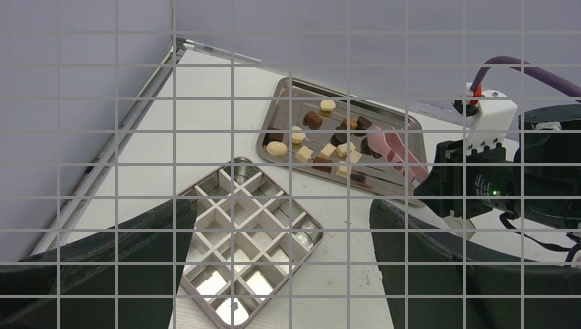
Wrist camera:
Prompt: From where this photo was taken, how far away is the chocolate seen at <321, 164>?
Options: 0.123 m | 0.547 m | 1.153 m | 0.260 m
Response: 0.547 m

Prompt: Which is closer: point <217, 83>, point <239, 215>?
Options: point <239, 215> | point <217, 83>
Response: point <239, 215>

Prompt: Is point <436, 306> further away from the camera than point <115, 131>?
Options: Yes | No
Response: No

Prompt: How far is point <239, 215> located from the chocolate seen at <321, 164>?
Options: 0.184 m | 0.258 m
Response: 0.184 m

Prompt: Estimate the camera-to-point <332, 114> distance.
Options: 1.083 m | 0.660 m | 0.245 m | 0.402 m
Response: 0.660 m

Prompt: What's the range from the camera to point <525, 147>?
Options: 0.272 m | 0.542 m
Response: 0.272 m

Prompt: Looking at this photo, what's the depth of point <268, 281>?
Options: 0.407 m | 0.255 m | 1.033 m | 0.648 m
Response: 0.407 m

